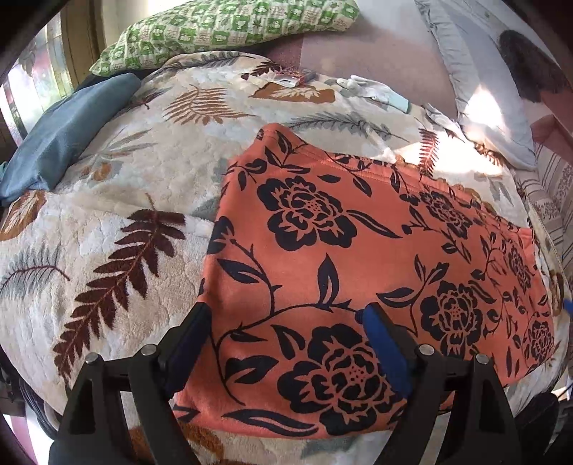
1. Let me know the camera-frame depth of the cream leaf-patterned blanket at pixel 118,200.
roughly 6.7 in
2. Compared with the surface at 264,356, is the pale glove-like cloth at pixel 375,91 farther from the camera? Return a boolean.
true
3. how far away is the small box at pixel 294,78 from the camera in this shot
roughly 14.2 in
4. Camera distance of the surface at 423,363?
roughly 2.4 in
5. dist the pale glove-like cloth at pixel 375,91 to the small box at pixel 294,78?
roughly 7.5 in
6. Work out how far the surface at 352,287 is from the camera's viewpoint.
roughly 5.5 in
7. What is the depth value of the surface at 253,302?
roughly 5.1 in
